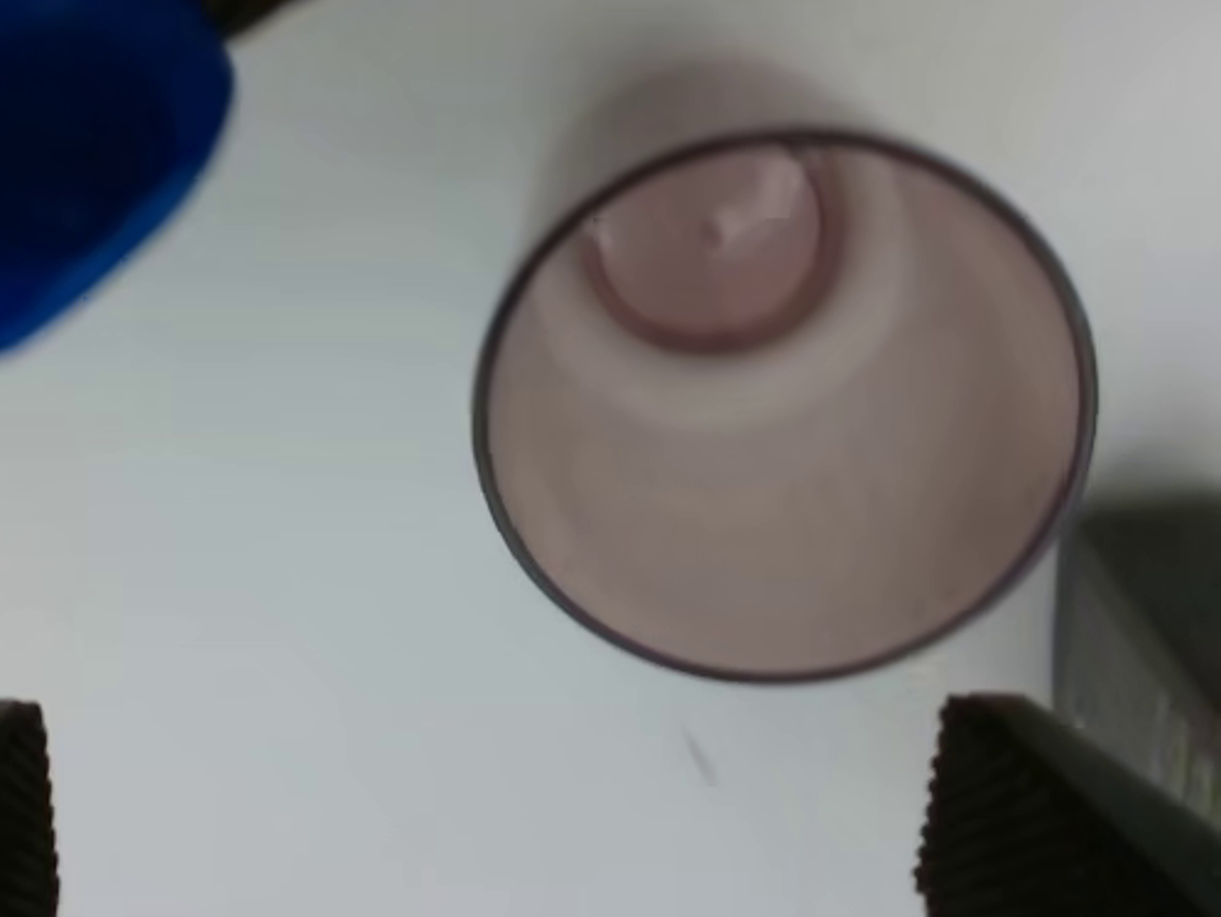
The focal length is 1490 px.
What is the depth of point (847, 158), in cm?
25.3
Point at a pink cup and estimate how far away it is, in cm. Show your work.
Position in the image: (780, 400)
Opposite edges: (474, 405), (1094, 405)
Span in pixels = 1094 − 474 = 620 px
True span ≈ 10.9 cm
Distance from the camera = focal length × true span ÷ span in pixels = 1490 × 10.9 ÷ 620 = 26.2 cm
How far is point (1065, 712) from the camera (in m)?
0.28
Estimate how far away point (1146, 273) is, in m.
0.26
